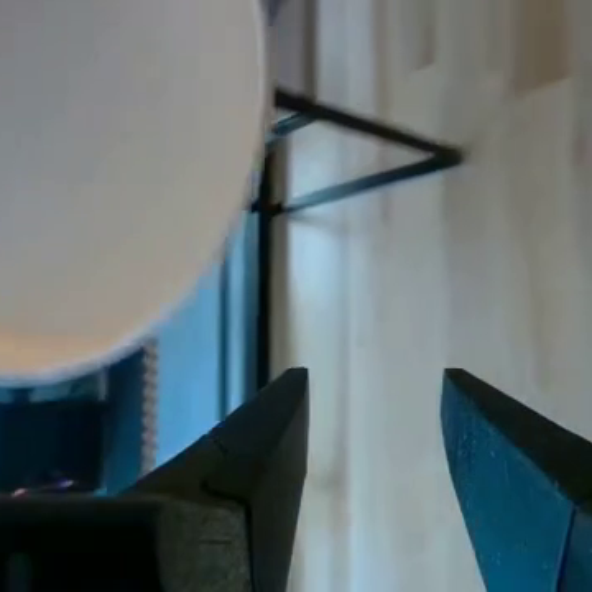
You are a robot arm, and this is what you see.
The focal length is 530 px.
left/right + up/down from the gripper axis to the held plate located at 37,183 4.6 in to the left and 1.2 in up
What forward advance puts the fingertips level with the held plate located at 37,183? ~3.7 in
